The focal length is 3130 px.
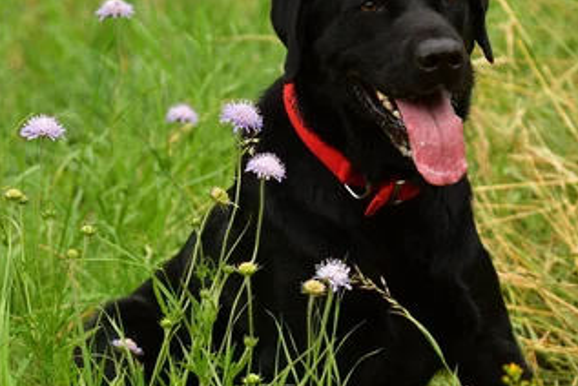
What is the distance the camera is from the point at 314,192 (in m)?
5.97

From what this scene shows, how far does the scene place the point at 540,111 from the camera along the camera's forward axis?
9088 mm

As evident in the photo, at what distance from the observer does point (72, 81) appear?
10.3 m

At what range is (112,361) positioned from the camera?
653 centimetres

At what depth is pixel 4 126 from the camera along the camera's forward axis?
782 centimetres

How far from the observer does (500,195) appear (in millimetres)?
8575

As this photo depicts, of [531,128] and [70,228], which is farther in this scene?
[531,128]

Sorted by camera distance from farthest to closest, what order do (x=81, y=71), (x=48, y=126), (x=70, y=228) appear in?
(x=81, y=71), (x=70, y=228), (x=48, y=126)

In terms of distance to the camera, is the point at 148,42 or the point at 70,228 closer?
the point at 70,228

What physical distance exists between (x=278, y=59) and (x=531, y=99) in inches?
39.9

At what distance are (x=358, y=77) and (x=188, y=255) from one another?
2.08ft

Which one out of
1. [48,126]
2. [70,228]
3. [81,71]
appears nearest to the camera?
[48,126]

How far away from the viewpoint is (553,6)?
10865 millimetres

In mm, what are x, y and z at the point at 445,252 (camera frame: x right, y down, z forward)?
(298, 113, 5952)

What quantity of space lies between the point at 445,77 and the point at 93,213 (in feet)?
8.71

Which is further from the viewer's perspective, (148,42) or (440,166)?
(148,42)

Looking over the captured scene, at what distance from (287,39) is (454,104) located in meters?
0.35

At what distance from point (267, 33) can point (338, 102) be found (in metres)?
4.27

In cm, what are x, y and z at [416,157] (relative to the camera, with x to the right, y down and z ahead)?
(24, -7, 580)

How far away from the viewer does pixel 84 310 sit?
6782 millimetres

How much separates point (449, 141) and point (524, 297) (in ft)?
6.08

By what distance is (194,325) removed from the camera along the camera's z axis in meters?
5.10

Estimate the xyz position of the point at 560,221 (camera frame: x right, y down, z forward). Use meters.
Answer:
(0.70, 0.07, 8.03)
